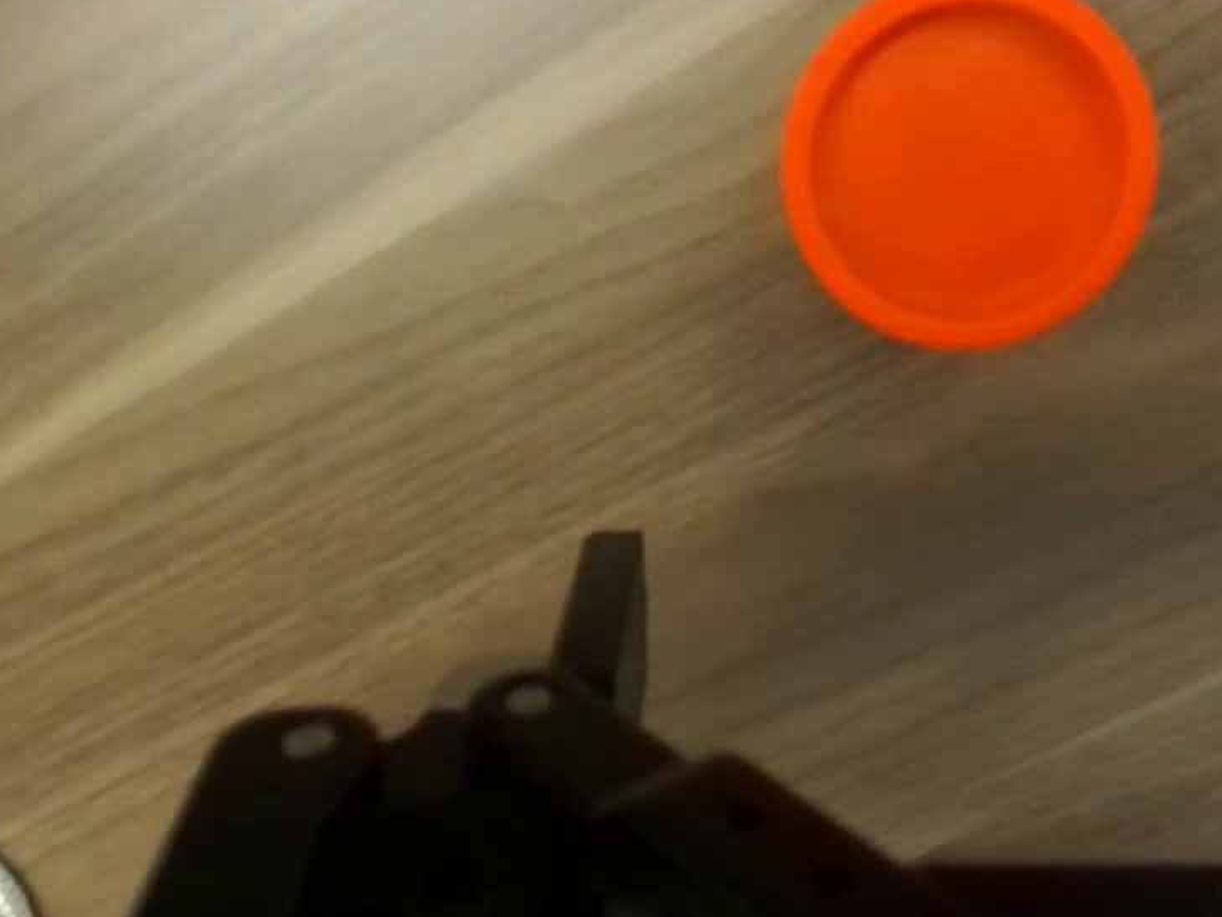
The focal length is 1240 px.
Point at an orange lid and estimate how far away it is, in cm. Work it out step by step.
Location: (970, 162)
Edge pixels: (781, 160), (1157, 160)
Size in the image = 1157 - 781 = 376 px
Actual size ≈ 5.0 cm
Distance = focal length × actual size / size in the image = 1240 × 5.0 / 376 = 16.5 cm
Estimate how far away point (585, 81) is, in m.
0.221
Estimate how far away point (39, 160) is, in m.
0.232
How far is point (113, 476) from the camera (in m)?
0.249
